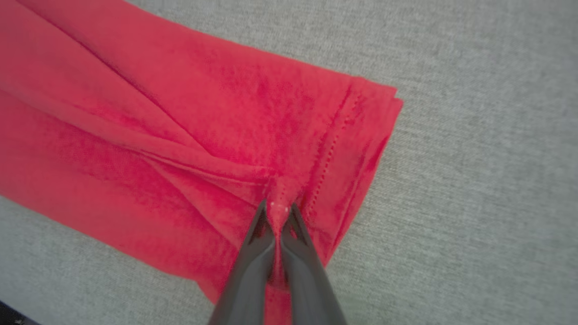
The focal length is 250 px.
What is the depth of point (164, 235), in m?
0.12
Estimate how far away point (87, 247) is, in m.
0.13
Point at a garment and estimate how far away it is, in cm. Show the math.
Position in the image: (130, 123)
Opposite edges: (109, 244), (180, 25)
Apparent span = √((180 - 109)² + (244 - 25)²) = 230 px
True span ≈ 11.8 cm
Distance from the camera = focal length × true span / apparent span = 250 × 11.8 / 230 = 12.8 cm
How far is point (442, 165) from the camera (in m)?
0.11
